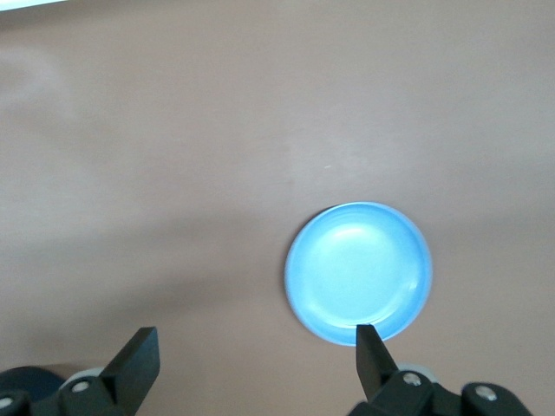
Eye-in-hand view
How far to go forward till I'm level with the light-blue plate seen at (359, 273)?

Estimated 11.8 in.

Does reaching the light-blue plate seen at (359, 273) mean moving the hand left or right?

That's right.

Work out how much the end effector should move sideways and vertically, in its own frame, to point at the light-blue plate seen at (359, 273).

Move 4.9 in to the right and 2.6 in down.

